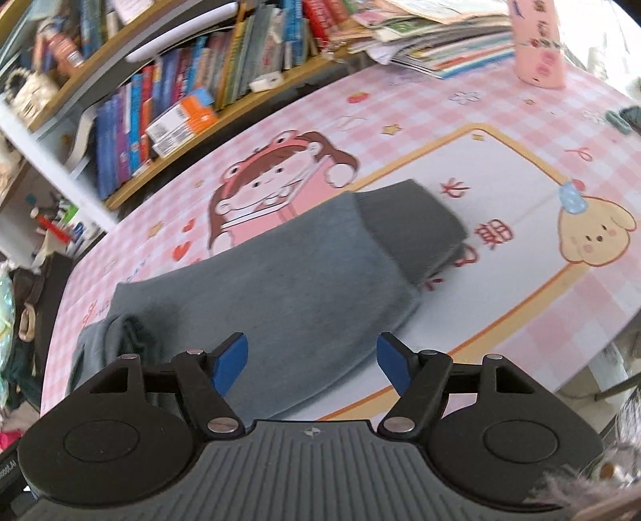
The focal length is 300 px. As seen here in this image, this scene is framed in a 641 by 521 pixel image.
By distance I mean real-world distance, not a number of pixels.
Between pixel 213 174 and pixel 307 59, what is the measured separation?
35.3cm

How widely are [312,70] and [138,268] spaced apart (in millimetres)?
485

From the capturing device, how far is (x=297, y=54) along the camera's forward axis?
1.737 ft

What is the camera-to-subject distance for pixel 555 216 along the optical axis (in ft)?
0.613

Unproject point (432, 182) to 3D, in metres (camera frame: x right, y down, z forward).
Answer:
(0.117, -0.082, 0.263)

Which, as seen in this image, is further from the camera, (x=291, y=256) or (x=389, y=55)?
(x=389, y=55)

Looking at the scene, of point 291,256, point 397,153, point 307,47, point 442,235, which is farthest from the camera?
point 307,47

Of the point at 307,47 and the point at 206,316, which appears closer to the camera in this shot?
the point at 206,316

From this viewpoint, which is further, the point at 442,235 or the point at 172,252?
the point at 172,252

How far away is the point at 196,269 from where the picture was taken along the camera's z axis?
0.302m

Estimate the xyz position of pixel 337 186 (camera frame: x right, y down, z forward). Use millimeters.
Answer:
(30, -88, 317)

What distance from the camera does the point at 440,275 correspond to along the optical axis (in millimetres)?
210

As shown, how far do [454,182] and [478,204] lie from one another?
0.116ft

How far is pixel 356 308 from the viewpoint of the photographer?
200 millimetres

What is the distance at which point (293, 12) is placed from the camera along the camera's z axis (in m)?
0.455

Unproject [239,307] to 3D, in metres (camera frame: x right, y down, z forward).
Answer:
(-0.062, 0.035, 0.254)

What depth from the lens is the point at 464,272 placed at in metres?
0.203

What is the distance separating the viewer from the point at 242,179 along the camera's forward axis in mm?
417

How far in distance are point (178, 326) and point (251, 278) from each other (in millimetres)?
96

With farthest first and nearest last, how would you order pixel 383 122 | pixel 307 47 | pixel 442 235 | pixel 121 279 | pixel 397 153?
pixel 307 47 > pixel 121 279 > pixel 383 122 > pixel 397 153 > pixel 442 235

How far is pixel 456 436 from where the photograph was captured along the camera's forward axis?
0.049 m

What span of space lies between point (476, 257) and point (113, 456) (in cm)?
23.7

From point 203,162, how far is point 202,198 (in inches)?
5.51
